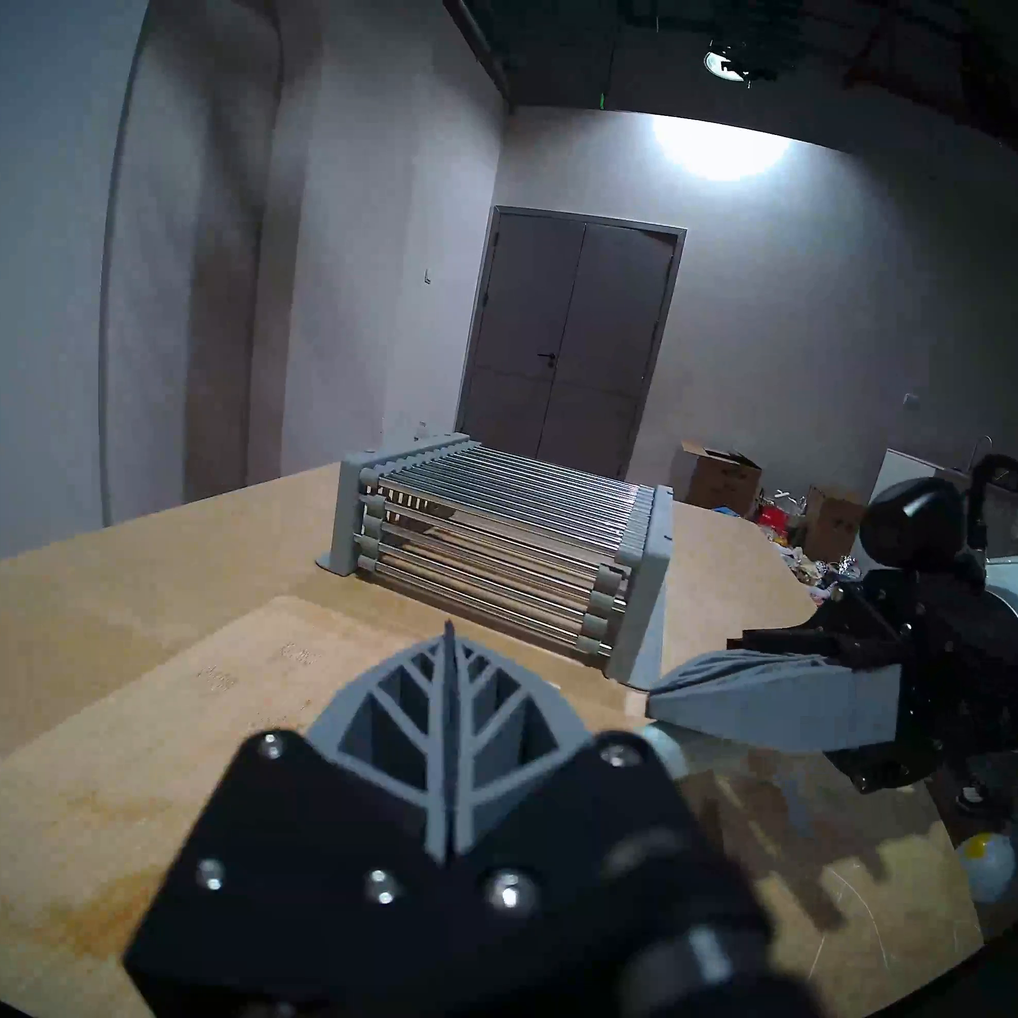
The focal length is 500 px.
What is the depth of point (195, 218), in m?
1.566
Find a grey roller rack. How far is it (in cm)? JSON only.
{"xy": [603, 542], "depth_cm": 30.2}
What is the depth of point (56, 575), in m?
0.295
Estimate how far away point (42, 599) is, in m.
0.269
